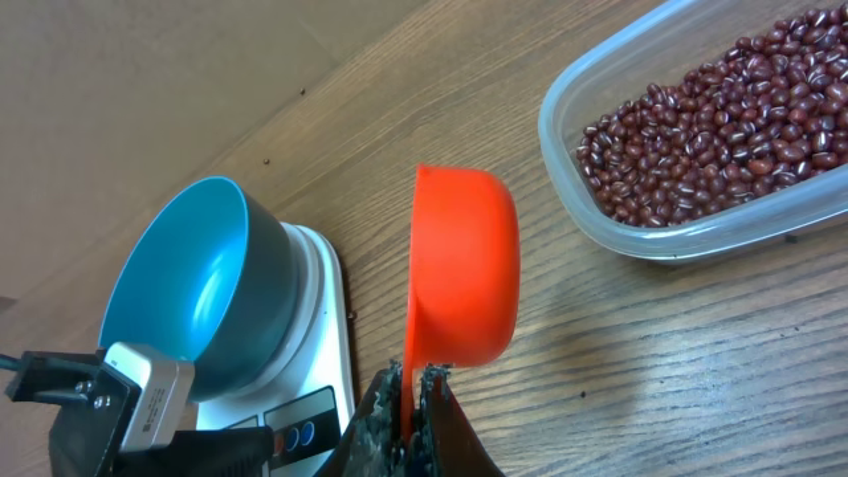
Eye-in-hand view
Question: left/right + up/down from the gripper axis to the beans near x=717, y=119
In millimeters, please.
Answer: Right 135 mm; up 38 mm.

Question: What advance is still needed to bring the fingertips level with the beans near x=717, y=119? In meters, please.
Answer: 0.130 m.

